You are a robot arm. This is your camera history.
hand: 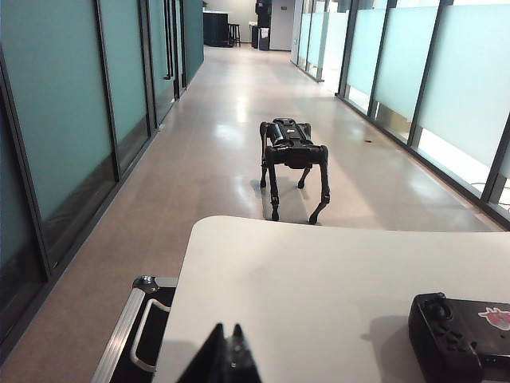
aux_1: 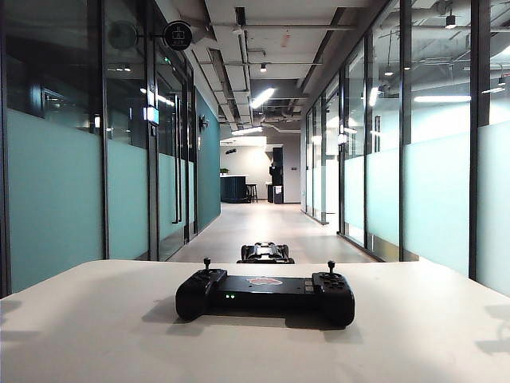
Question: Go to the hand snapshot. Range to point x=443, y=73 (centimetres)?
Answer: 281 cm

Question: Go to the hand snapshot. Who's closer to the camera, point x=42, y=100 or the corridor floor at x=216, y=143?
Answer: point x=42, y=100

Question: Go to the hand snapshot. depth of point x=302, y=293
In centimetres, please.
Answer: 46 cm

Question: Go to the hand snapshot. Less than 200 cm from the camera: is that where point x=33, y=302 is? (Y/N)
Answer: Y

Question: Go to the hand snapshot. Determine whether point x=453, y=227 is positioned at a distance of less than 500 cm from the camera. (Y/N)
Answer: Y

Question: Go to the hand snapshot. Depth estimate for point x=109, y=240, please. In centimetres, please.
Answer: 181 cm

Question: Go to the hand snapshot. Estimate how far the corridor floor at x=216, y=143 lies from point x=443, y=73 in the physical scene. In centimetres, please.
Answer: 194 cm

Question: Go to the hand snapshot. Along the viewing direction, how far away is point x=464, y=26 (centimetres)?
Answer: 256 cm

